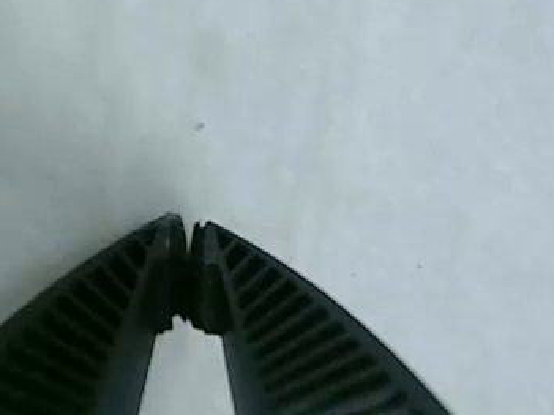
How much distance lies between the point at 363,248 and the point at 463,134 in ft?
0.121

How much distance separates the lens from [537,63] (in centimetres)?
17.8

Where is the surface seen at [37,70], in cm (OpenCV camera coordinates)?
(-4.6, -2.6, 13.3)

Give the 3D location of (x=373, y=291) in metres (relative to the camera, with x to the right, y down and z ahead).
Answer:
(0.023, 0.020, 0.171)

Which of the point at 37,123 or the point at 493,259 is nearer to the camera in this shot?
the point at 37,123

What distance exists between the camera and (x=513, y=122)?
0.179m

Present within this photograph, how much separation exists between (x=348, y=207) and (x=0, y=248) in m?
0.075

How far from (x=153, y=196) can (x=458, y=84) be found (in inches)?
3.06

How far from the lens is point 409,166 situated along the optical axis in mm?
168

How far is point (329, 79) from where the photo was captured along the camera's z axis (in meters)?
0.156

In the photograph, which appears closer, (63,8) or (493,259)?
(63,8)

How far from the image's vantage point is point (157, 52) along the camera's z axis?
14.1 cm

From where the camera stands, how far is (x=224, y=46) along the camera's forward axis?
146mm

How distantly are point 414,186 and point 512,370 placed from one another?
0.060 metres

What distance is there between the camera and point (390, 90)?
16.3 centimetres

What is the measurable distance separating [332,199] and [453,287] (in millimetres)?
43

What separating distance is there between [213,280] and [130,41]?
53 mm

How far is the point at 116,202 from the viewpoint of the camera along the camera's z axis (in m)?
0.142

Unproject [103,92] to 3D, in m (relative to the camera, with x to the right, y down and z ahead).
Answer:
(-0.034, -0.023, 0.138)

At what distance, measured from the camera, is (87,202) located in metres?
0.140
